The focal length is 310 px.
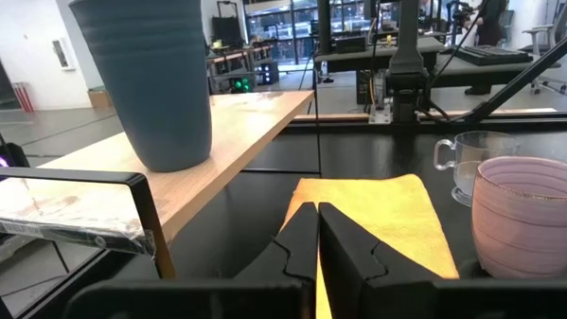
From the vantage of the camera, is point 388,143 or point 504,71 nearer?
point 388,143

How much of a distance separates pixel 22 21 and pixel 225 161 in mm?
7302

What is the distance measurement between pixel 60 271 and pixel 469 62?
2.316m

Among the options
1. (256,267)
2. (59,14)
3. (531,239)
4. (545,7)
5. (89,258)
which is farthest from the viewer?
(59,14)

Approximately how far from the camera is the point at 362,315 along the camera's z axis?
0.196ft

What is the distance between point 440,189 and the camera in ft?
1.474

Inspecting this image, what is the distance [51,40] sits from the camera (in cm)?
560.4

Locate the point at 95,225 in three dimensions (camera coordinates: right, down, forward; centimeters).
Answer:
(-10.9, 3.8, 17.7)

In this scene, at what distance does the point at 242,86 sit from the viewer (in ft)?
19.170

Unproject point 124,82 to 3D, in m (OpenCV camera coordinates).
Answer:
(-0.105, -0.051, 0.204)

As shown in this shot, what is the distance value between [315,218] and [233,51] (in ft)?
19.492

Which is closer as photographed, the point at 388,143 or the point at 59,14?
the point at 388,143

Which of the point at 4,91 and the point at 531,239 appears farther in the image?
the point at 4,91

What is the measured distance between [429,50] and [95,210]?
3.457 ft

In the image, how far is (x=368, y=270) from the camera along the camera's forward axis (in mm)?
60

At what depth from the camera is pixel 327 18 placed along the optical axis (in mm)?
1239

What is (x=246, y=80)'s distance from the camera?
5790 mm

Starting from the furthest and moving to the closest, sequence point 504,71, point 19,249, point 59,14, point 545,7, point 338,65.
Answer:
point 59,14
point 545,7
point 19,249
point 338,65
point 504,71

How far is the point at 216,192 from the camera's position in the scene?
0.226m

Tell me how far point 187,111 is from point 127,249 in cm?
10.5

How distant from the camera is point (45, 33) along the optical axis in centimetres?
555.0

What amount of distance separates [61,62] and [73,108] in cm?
88.0

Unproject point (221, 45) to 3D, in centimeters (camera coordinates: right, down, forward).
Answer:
(-114.5, -208.0, 566.1)
